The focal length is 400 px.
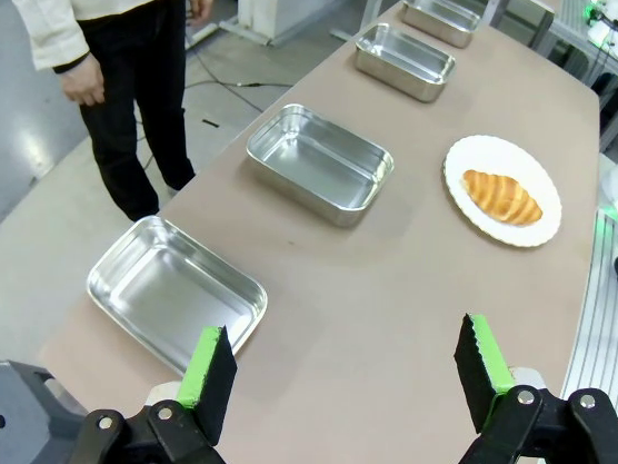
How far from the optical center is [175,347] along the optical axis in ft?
1.416

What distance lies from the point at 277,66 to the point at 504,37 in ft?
4.642

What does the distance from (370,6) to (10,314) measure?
6.066ft

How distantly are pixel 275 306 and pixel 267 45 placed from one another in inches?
81.95

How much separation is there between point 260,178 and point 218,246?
11.3 cm

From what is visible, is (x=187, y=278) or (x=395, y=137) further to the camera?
(x=395, y=137)

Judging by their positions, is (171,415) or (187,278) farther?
(187,278)

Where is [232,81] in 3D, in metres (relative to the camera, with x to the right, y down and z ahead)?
(-0.400, -0.782, 1.986)

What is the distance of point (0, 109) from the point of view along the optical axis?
172.5cm

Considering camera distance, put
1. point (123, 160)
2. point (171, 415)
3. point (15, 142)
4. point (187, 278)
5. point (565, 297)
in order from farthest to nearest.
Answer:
point (15, 142), point (123, 160), point (565, 297), point (187, 278), point (171, 415)

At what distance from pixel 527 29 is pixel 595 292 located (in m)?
2.868

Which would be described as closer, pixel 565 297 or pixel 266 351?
pixel 266 351

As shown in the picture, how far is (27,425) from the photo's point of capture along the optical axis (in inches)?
26.51

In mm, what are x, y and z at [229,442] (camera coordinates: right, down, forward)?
(-85, 224, 386)

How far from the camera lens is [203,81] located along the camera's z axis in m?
1.967

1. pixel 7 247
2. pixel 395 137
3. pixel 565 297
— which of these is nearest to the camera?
pixel 565 297

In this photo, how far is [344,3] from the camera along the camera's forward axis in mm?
2539

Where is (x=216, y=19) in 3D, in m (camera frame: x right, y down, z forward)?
(-0.593, -1.343, 2.272)

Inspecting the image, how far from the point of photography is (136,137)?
3.652 ft

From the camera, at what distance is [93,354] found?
1.339 ft

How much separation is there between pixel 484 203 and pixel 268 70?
176.6 centimetres

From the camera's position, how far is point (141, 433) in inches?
3.54

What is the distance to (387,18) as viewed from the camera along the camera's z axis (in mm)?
855
